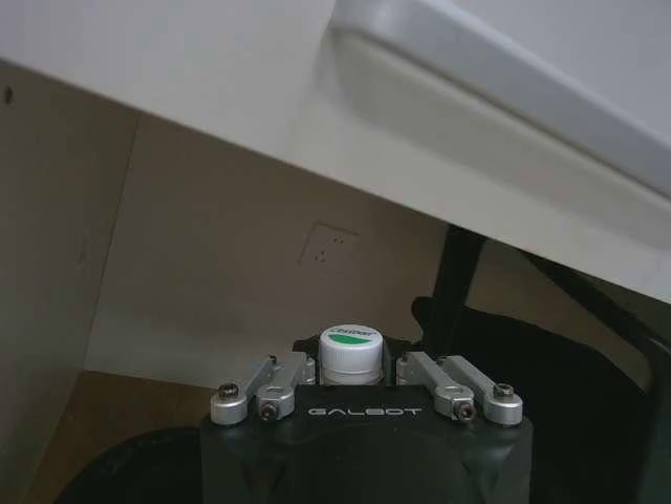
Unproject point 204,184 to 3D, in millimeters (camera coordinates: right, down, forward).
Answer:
(-184, -103, 595)

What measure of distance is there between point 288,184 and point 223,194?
3.86 inches

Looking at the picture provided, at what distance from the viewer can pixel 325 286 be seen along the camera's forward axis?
702 mm

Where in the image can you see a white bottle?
(347, 354)

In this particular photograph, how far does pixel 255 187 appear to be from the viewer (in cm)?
61.4

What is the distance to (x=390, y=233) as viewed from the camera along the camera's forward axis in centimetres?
70.0

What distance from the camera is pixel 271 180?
61.7 cm

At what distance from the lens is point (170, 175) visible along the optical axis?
0.580 m

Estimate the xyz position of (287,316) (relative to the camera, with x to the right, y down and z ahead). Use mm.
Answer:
(-76, 106, 710)

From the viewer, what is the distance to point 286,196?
0.631 metres

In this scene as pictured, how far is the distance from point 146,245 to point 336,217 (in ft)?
0.959

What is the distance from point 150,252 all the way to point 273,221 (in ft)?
0.623

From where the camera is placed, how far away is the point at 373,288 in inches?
28.54

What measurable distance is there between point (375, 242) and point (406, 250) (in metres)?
0.060

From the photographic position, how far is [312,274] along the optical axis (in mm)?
688
